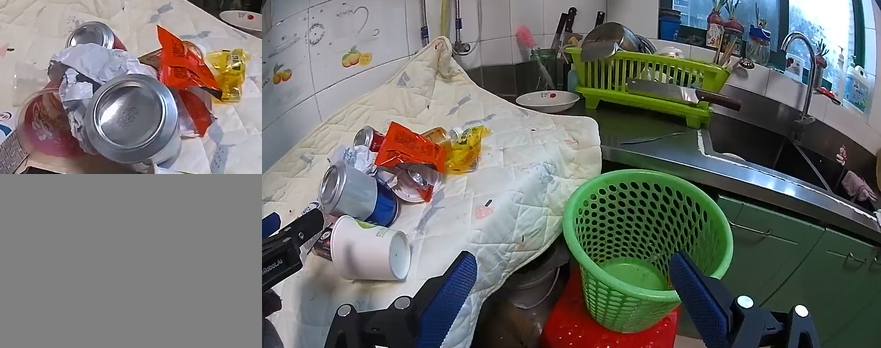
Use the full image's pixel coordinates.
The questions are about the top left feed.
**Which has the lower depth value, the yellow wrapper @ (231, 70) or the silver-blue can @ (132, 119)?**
silver-blue can

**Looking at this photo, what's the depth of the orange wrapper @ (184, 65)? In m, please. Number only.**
0.270

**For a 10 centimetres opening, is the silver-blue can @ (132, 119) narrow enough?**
yes

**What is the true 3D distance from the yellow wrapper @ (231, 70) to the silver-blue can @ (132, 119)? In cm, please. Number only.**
22.0

